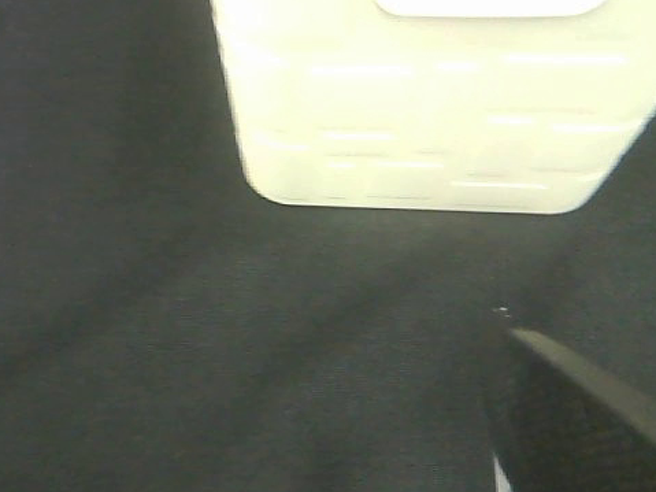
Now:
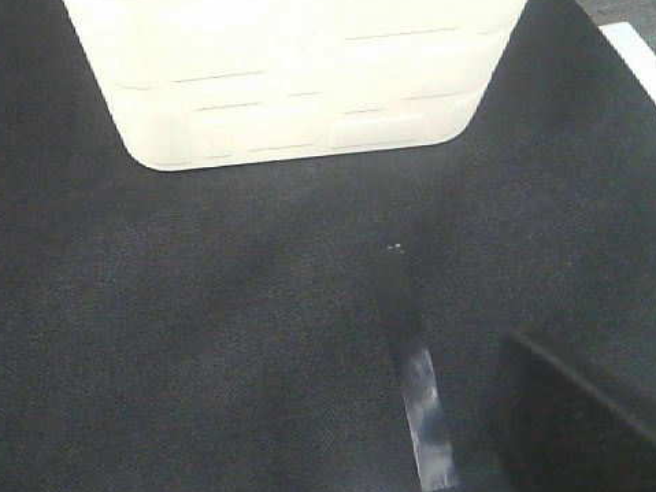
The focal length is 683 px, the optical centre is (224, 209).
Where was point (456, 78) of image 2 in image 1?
[586, 157]
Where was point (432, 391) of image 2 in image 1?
hidden
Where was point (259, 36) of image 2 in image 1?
[400, 97]
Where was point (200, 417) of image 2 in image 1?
[295, 443]
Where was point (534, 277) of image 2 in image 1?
[639, 361]
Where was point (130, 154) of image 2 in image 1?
[251, 183]
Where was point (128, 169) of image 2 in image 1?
[247, 197]
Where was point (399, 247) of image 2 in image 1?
[504, 311]
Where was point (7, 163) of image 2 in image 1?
[139, 176]
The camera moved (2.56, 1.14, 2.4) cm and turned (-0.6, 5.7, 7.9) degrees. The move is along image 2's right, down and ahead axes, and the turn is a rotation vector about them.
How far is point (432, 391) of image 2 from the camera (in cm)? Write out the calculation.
Same point in image 1: hidden, so can't triangulate
Depth ~ 30.1 cm
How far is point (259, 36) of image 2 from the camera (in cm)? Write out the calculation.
Same point in image 1: (400, 97)
Lens distortion: small
Corrected for the turn = (400, 97) rotated by (0.6, -5.7, -7.9) degrees = (312, 74)
Shift in x = 312 - 259 = 53 px
Pixels from centre = 312 - 224 = 88 px
Depth = (focal length * move right - pixels from centre * move ahead) / shift = (683 * 2.56 - 88 * 2.4) / 53 = (1748.48 - 211.2) / 53 = 1537.28 / 53 = 29.0 cm
